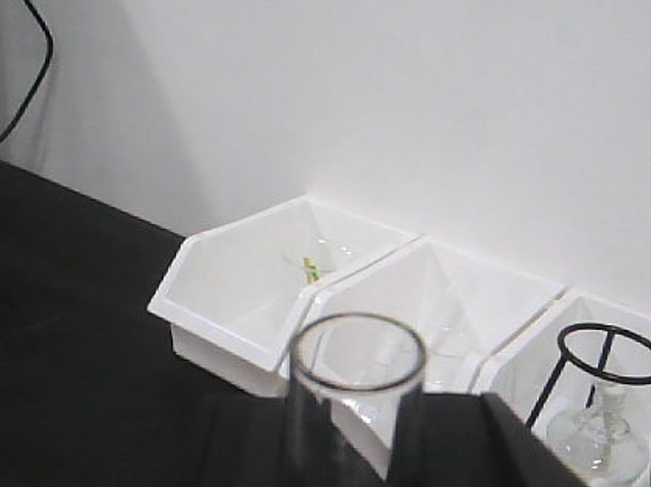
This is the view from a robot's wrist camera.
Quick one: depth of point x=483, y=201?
Its depth is about 29.0 inches.
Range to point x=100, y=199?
It's roughly 43.0 inches from the lens.
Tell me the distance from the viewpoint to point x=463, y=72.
The camera is 28.1 inches from point x=463, y=72.
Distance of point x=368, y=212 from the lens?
Roughly 32.4 inches from the viewpoint.
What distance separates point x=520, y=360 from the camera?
The camera is 23.5 inches from point x=520, y=360.
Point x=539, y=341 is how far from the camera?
The depth is 24.3 inches.
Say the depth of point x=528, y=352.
Around 23.8 inches.
